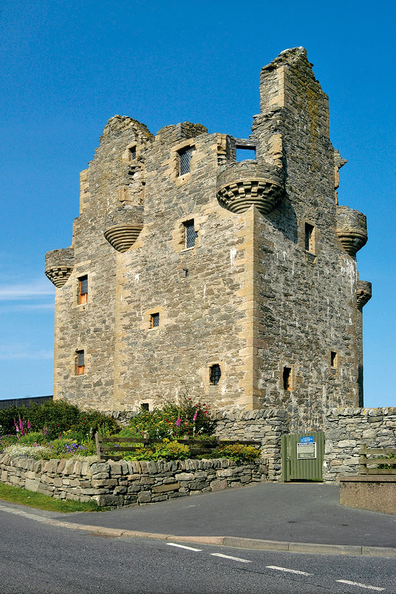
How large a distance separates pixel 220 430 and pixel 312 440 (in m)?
3.29

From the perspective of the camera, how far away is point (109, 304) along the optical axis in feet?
96.3

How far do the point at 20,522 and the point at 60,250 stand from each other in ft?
66.1

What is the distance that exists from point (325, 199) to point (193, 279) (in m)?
6.97

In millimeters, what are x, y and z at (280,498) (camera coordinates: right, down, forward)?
(2064, 5047, 16203)

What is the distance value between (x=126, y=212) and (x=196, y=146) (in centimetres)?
431

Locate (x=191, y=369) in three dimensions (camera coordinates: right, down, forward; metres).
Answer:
(-0.25, 2.68, 23.72)

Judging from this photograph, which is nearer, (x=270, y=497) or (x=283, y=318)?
(x=270, y=497)

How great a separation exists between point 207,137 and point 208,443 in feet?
39.3

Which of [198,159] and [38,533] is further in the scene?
[198,159]

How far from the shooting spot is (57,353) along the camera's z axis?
31.9 meters

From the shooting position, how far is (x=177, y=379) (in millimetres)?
24203

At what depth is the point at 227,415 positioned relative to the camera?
21703mm

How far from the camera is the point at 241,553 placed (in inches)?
407

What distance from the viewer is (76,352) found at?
30938 millimetres

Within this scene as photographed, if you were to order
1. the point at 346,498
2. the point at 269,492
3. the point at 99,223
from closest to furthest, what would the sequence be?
the point at 346,498 → the point at 269,492 → the point at 99,223

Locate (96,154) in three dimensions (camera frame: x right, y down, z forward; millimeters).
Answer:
(-5071, -7105, 32250)

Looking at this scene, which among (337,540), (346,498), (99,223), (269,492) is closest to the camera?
(337,540)

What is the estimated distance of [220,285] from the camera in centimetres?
2317

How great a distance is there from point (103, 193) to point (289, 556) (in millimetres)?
23852

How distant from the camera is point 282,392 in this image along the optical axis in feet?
73.8

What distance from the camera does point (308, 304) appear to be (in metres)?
24.5

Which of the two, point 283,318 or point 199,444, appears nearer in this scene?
point 199,444
